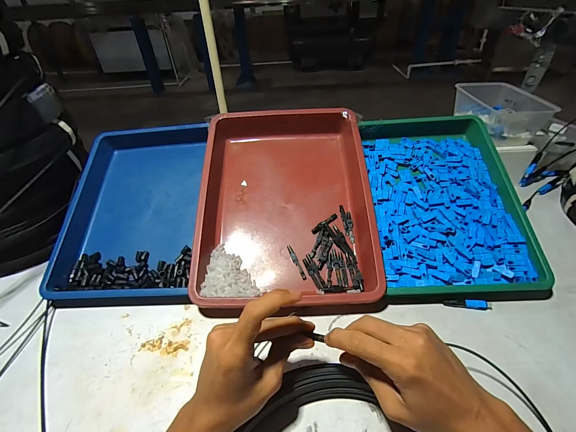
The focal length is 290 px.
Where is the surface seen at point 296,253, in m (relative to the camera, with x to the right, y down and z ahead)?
(0.014, 0.059, 0.450)

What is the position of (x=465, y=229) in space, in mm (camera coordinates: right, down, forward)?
(273, 20, 439)

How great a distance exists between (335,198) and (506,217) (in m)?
0.263

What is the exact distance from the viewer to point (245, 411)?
0.803ft

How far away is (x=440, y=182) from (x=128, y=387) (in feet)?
1.770

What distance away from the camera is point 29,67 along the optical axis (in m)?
0.440

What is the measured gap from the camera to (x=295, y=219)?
482mm

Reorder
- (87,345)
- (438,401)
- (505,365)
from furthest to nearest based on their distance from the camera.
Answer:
(87,345) > (505,365) > (438,401)

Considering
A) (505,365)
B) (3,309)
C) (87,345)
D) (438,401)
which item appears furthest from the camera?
(3,309)

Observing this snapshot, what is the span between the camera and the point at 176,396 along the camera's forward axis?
32.4cm

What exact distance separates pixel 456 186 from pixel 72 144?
26.09 inches

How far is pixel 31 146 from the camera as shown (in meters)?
0.434

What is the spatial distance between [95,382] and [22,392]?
0.082 meters

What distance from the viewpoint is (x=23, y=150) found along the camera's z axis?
424 mm

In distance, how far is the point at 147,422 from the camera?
305mm

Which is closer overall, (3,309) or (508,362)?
(508,362)

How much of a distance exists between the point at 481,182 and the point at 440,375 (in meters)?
0.364

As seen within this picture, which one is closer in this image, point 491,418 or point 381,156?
point 491,418

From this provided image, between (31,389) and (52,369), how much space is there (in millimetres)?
24

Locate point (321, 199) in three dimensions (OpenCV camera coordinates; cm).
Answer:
(5.8, -2.9, 49.9)

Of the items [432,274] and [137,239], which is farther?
[137,239]

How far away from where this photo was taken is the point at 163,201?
20.02 inches

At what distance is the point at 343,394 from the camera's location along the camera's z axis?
311 millimetres
